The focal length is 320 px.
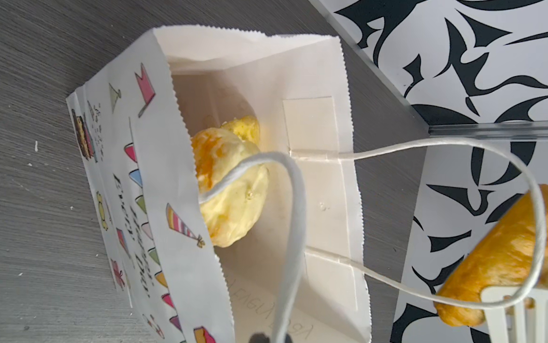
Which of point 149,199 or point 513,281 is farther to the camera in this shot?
point 513,281

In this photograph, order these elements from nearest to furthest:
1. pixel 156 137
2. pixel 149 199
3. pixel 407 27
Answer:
pixel 156 137, pixel 149 199, pixel 407 27

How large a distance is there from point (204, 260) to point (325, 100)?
0.414ft

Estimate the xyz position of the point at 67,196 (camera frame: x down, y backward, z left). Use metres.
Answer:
(0.025, -0.329, 0.220)

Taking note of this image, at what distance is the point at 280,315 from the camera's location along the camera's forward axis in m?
0.094

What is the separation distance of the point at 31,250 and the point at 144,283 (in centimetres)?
16.4

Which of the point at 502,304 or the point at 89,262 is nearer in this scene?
the point at 502,304

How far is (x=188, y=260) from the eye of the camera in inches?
6.08

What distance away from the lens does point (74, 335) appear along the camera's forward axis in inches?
13.38

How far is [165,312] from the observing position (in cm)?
19.8

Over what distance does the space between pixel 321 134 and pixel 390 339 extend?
2.820 ft

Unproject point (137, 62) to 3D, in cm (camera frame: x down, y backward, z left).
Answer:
(-4.7, -14.5, 6.3)

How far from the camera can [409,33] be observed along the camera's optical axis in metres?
0.631

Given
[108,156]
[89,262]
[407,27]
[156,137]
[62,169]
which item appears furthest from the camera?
[407,27]

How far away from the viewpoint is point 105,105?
191mm

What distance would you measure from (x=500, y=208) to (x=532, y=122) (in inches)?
8.26

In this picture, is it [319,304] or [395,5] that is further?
[395,5]

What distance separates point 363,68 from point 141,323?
615mm

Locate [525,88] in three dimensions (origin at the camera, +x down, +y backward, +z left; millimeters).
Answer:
(-165, -695, -532)

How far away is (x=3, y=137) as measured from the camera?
0.955 ft

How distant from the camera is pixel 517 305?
235 millimetres

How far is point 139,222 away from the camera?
0.636 ft

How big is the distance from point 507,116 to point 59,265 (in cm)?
95.9
